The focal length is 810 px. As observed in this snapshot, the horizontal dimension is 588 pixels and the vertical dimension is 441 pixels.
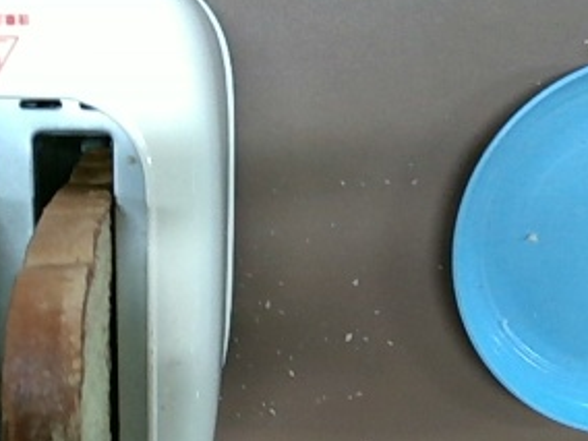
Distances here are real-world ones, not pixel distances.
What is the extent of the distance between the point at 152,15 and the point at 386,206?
0.209 m

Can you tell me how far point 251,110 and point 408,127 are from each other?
8.1 cm

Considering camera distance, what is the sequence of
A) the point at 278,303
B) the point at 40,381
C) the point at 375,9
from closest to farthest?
the point at 40,381 < the point at 375,9 < the point at 278,303

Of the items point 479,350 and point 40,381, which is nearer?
point 40,381

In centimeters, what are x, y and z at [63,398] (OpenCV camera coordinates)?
(-5.4, 4.2, 18.7)

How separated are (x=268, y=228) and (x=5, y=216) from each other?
185 mm

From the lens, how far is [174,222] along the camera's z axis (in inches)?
9.97

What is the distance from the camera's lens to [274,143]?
0.411m

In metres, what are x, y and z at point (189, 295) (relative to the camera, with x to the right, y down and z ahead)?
(-0.034, 0.024, 0.260)

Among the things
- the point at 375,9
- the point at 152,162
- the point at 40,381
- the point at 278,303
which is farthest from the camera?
the point at 278,303

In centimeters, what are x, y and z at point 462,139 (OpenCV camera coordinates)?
(8.6, -4.2, 41.7)

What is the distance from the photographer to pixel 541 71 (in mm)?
412

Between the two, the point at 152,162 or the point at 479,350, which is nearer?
the point at 152,162

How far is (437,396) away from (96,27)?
0.292m

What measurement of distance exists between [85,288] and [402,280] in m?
0.256

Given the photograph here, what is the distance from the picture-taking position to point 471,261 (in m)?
0.420

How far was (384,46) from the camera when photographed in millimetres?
405

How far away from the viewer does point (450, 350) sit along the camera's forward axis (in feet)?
1.442

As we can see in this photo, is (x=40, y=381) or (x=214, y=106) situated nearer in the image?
(x=40, y=381)

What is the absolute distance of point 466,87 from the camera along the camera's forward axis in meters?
0.411

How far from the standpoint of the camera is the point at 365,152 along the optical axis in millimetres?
415

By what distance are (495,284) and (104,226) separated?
25.1 cm

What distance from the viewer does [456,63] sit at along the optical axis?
409 millimetres
